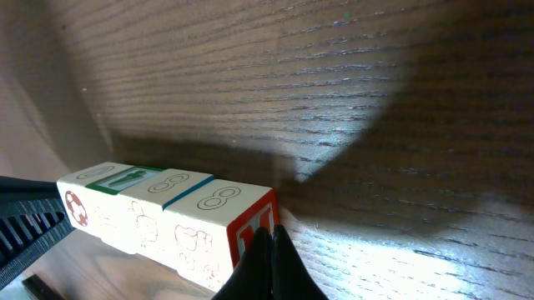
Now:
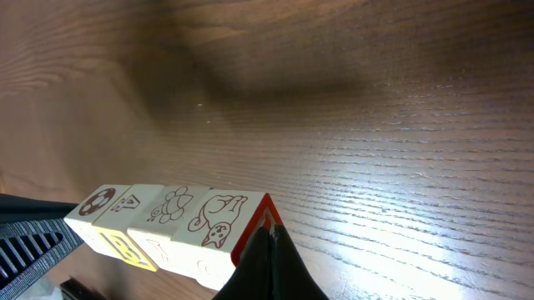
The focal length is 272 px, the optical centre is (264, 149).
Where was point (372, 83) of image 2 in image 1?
[312, 52]
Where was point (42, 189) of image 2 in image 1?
out of view
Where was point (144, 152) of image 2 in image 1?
[49, 150]
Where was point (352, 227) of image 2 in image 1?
hidden
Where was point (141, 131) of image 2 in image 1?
[38, 123]
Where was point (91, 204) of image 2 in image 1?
moved
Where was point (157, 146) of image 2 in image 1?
[58, 143]
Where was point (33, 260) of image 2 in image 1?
moved
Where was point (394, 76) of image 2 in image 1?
[352, 34]
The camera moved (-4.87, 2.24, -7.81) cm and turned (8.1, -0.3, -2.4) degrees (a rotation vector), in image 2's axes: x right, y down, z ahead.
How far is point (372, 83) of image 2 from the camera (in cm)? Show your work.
Same point in image 1: (312, 52)
Lens distortion: small
Without the rotation = (312, 52) rotated by (-8.1, 0.3, 2.4) degrees = (315, 95)
Disparity in x = 315 - 372 = -57 px
Pixels from centre = 315 - 264 = 51 px
Depth = (focal length × move right - pixels from centre × move ahead) / disparity = (272 × (-4.87) - 51 × (-7.81)) / (-57) = (-1324.64 - (-398.31)) / (-57) = -926.33 / (-57) = 16.3 cm
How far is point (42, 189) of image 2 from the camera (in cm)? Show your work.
Same point in image 1: out of view, so can't triangulate
Depth ≈ 55.2 cm
